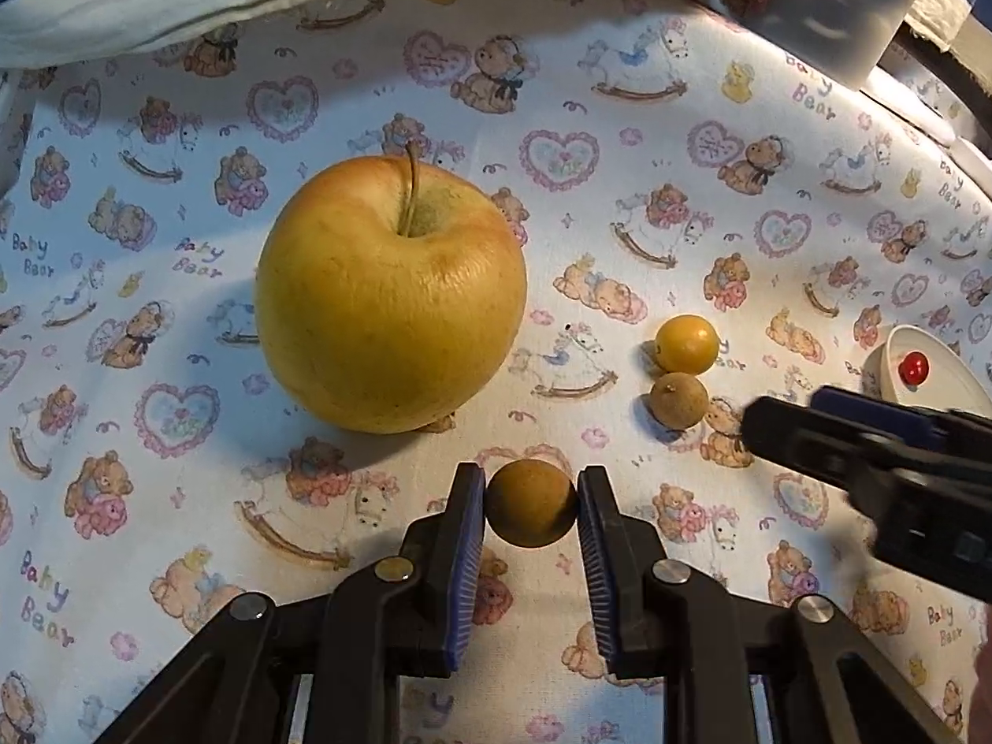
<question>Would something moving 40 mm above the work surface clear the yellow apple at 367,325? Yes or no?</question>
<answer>No</answer>
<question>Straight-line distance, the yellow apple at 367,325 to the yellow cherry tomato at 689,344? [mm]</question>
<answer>Approximately 140 mm</answer>
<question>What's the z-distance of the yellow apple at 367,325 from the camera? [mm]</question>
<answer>Approximately 116 mm</answer>
